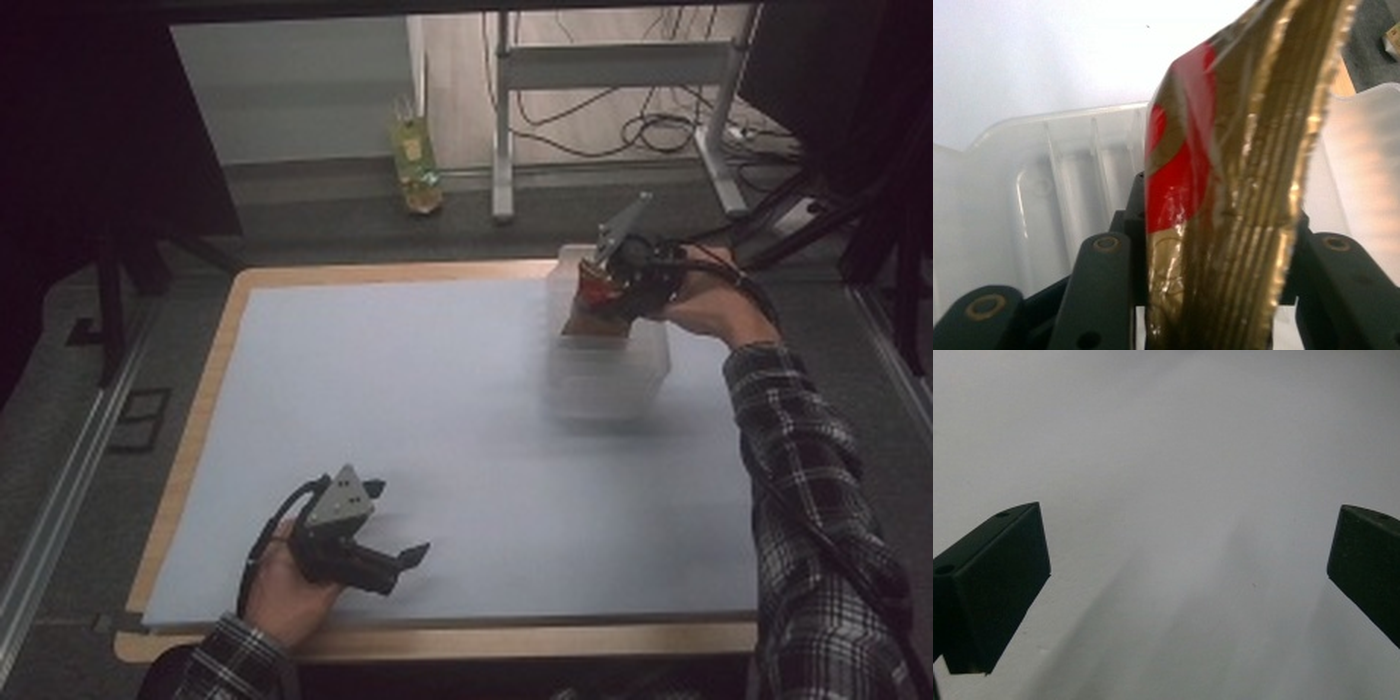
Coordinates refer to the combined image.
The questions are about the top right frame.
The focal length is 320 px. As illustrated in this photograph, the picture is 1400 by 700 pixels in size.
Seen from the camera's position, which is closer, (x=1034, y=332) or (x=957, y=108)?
(x=1034, y=332)

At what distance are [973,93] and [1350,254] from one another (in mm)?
231

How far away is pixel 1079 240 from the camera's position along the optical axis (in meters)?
0.208

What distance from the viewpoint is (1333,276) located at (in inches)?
2.55

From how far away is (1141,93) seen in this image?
0.238m

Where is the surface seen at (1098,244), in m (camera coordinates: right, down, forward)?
(-0.017, 0.017, 0.079)

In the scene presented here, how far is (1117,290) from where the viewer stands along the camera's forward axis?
0.202 feet

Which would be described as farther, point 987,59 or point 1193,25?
point 1193,25

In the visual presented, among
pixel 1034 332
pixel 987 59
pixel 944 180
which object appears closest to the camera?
pixel 1034 332

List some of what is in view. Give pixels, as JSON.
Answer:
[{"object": "clear plastic bin", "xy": [1012, 197]}]

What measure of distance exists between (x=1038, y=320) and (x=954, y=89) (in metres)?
0.199

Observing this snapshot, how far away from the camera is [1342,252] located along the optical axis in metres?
0.073

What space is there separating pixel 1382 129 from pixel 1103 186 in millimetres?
173

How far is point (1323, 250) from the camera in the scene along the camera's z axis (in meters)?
0.074

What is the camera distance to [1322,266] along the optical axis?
69 mm

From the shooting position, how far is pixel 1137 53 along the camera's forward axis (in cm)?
24.3

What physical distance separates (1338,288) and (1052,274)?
0.592ft

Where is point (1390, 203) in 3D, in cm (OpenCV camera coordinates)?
(13.0, 1.7, 18.0)
